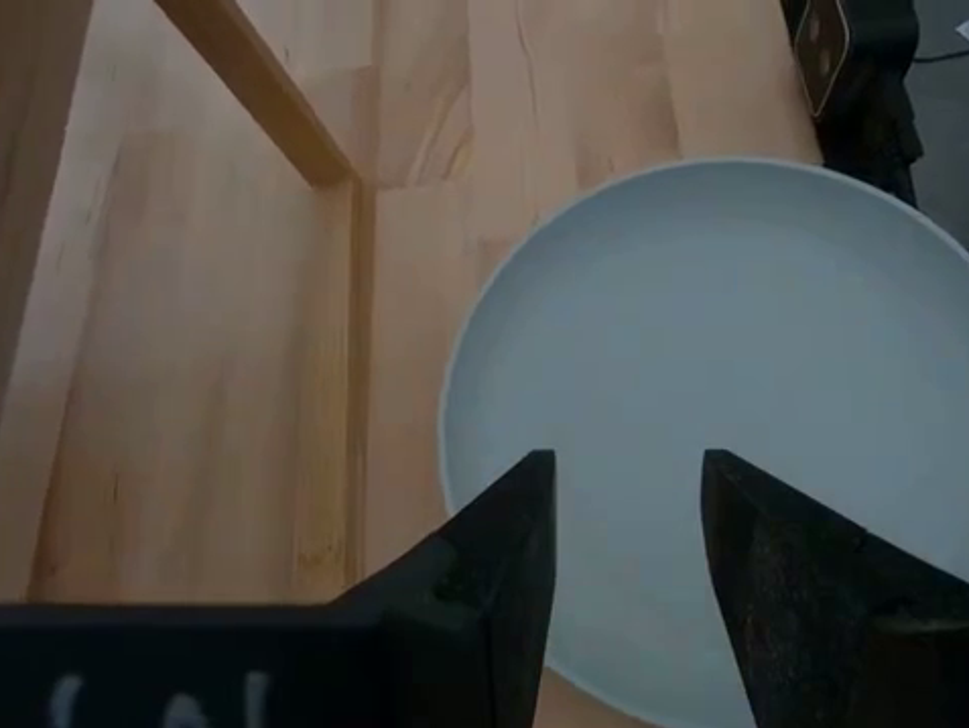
1. Tell me how much farther the gripper must advance to line up with the whitish plate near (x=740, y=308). Tell me briefly.
Still 152 millimetres.
2. How far do I need to slide sideways to line up with the whitish plate? Tell me briefly.
52 millimetres right.
